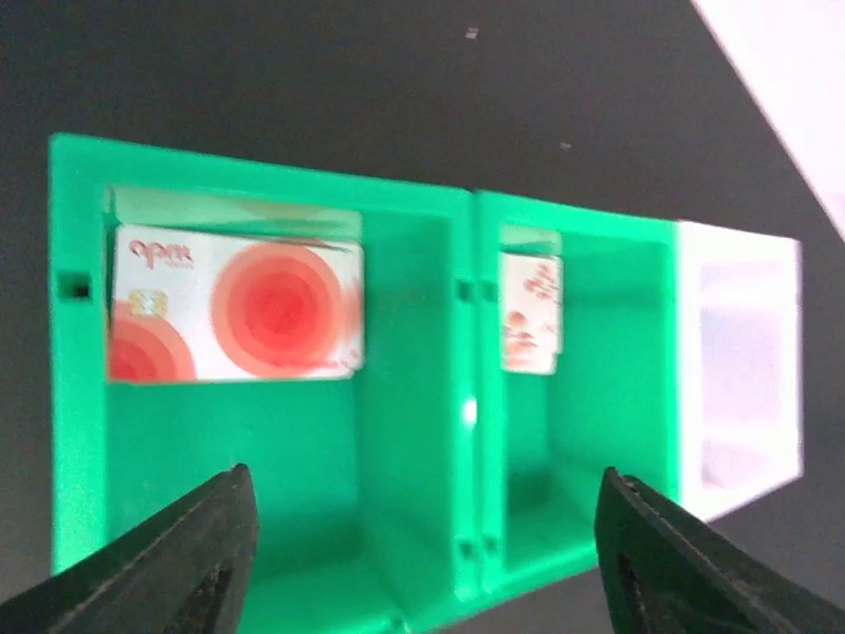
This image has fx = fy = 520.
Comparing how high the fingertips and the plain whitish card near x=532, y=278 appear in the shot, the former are lower.
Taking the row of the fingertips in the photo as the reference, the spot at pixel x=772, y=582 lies below it.
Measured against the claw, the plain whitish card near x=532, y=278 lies right.
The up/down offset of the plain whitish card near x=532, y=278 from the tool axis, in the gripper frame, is 3 centimetres down.
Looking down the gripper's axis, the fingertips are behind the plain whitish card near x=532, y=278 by 19 centimetres.
